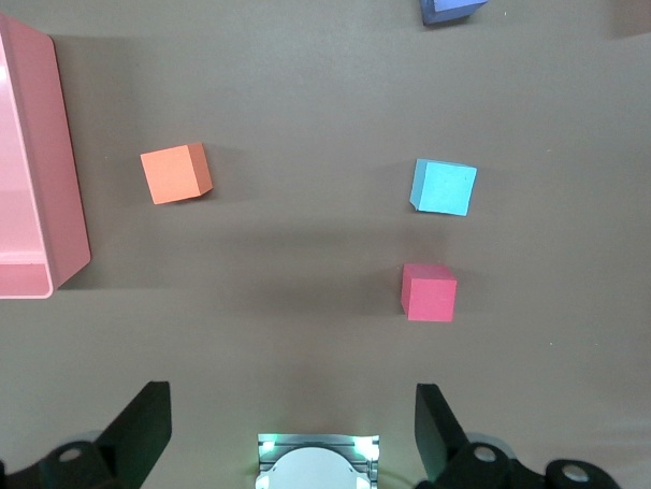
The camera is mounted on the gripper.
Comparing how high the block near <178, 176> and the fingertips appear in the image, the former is higher.
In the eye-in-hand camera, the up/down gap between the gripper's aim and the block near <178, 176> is 10.3 cm up.
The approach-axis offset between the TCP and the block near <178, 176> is 34.5 cm.
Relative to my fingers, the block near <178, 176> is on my left.
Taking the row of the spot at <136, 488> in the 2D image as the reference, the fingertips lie above it.
